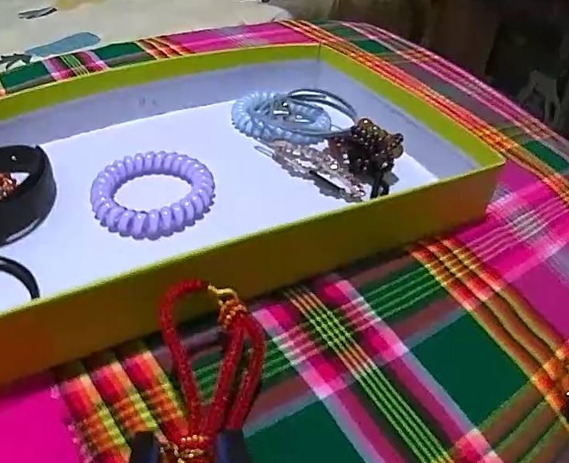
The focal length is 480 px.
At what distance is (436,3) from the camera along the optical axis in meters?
0.892

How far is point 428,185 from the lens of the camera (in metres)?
0.179

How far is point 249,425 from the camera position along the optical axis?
0.127 m

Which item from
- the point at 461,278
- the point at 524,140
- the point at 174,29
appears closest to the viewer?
the point at 461,278

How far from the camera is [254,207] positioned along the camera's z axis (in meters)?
0.203

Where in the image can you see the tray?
(161, 325)

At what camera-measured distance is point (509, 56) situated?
1195mm

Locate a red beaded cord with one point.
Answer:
[204,379]

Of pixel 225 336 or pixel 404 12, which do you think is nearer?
pixel 225 336

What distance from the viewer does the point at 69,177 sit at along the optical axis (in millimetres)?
207

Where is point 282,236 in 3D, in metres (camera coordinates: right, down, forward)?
(0.000, 0.002, 0.149)

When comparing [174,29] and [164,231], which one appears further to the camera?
[174,29]

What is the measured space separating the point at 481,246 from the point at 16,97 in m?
0.236

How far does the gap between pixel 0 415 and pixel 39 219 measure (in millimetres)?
90

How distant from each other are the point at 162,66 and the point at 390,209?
0.154m

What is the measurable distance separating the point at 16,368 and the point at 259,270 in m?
0.081

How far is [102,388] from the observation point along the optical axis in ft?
0.421

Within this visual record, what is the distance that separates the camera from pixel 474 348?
16.4cm

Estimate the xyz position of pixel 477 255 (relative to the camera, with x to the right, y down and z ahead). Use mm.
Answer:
(87, 8, 205)
